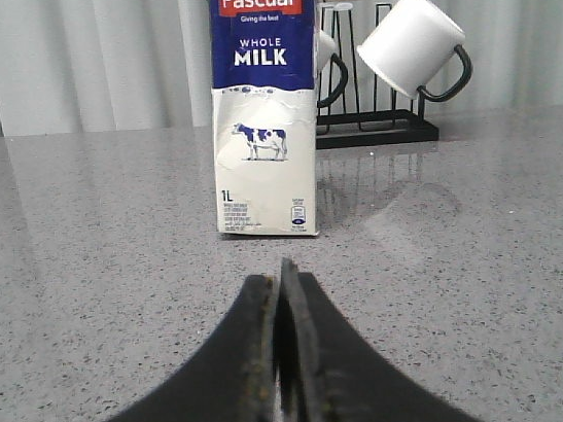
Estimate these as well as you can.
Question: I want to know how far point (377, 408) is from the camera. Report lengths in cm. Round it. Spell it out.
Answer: Seven centimetres

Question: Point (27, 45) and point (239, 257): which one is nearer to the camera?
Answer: Point (239, 257)

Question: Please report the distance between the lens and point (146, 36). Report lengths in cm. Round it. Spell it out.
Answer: Seventy-four centimetres

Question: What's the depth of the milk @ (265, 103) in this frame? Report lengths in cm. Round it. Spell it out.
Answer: Thirty-four centimetres

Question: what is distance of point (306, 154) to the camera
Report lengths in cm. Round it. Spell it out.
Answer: Thirty-five centimetres

